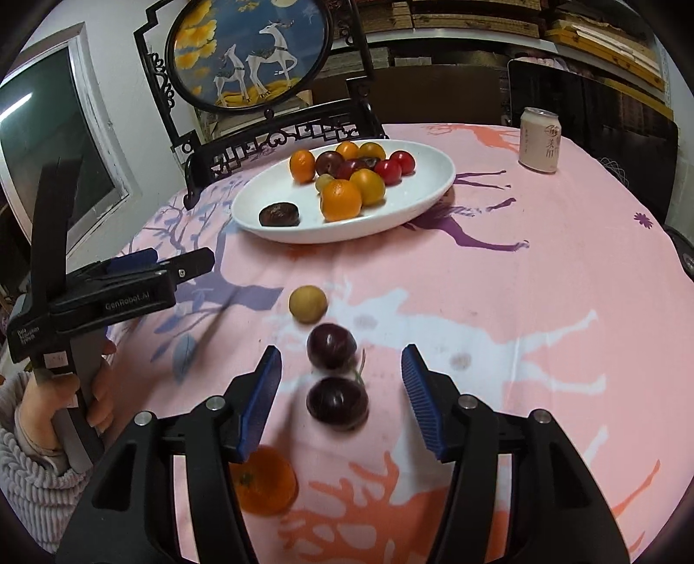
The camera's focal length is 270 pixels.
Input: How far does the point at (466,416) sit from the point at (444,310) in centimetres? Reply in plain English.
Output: roughly 10.6 cm
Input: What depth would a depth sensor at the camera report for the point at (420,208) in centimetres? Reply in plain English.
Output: That's 20.8 cm.
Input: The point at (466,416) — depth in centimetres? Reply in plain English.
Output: I'd say 6.9 cm.
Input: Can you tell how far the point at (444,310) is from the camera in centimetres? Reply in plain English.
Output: Somewhere near 16.8 cm.
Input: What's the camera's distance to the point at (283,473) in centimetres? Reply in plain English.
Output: Roughly 10.0 cm.
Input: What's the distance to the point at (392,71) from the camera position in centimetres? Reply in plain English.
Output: It's roughly 83.7 cm from the lens.
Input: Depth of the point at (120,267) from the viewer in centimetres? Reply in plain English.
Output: I'd say 17.4 cm.
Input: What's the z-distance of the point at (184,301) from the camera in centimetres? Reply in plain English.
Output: Estimated at 23.0 cm.
